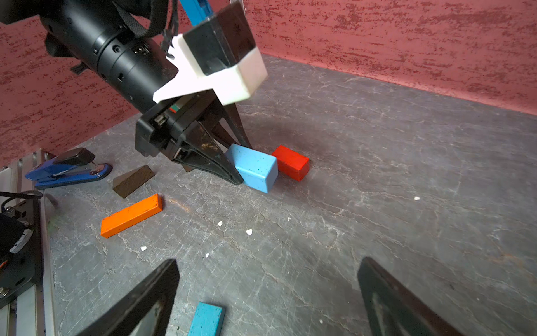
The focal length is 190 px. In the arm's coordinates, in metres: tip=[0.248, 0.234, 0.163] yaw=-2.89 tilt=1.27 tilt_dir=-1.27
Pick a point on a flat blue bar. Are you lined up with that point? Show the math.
Flat blue bar: at (206, 320)
Spot straight below the gripper: (287, 324)
Error right in the image: about -0.085 m
Error up in the image: about 0.003 m
Image right, in the arm's axes = (cos(yaw), sin(yaw)) = (cos(-2.89), sin(-2.89)) = (-0.969, -0.249)
Image up, in the arm's axes = (-sin(yaw), cos(yaw)) = (0.249, -0.969)
Move = error right * image right + error up * image up = -0.085 * (-0.969, -0.249) + 0.003 * (0.249, -0.969) = (0.083, 0.018) m
New position = tip + move = (0.248, 0.234) + (0.083, 0.018) = (0.331, 0.252) m
Length of the move = sqrt(0.083^2 + 0.018^2) = 0.085 m
Lined up (within 0.02 m)? 0.085 >= 0.02, so no
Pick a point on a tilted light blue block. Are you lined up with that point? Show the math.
Tilted light blue block: at (255, 168)
Spot straight below the gripper: (287, 324)
Error right in the image: about -0.017 m
Error up in the image: about 0.102 m
Image right, in the arm's axes = (cos(yaw), sin(yaw)) = (cos(-2.89), sin(-2.89)) = (-0.969, -0.249)
Image up, in the arm's axes = (-sin(yaw), cos(yaw)) = (0.249, -0.969)
Move = error right * image right + error up * image up = -0.017 * (-0.969, -0.249) + 0.102 * (0.249, -0.969) = (0.042, -0.095) m
New position = tip + move = (0.248, 0.234) + (0.042, -0.095) = (0.290, 0.139) m
Length of the move = sqrt(0.042^2 + (-0.095)^2) = 0.104 m
Lined up (within 0.02 m)? 0.104 >= 0.02, so no
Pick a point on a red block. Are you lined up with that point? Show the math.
Red block: at (290, 162)
Spot straight below the gripper: (287, 324)
Error right in the image: about 0.021 m
Error up in the image: about 0.188 m
Image right, in the arm's axes = (cos(yaw), sin(yaw)) = (cos(-2.89), sin(-2.89)) = (-0.969, -0.249)
Image up, in the arm's axes = (-sin(yaw), cos(yaw)) = (0.249, -0.969)
Move = error right * image right + error up * image up = 0.021 * (-0.969, -0.249) + 0.188 * (0.249, -0.969) = (0.026, -0.187) m
New position = tip + move = (0.248, 0.234) + (0.026, -0.187) = (0.274, 0.047) m
Length of the move = sqrt(0.026^2 + (-0.187)^2) = 0.189 m
Lined up (within 0.02 m)? 0.189 >= 0.02, so no
